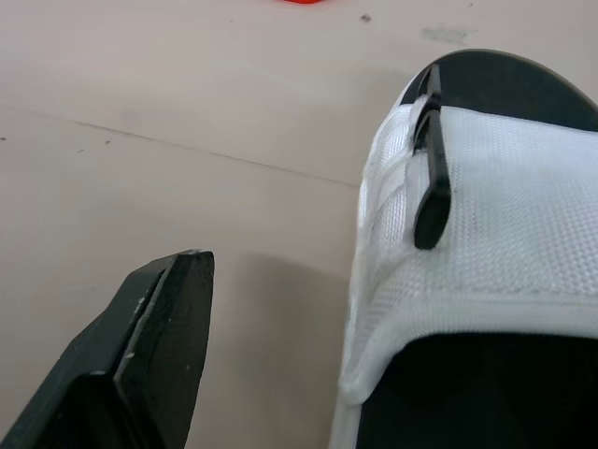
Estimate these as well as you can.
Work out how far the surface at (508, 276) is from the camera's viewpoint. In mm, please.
70

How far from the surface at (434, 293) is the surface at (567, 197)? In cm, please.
4.2

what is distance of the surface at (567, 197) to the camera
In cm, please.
8.1

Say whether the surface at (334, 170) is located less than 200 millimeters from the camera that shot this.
yes

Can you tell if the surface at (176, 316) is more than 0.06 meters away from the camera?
yes

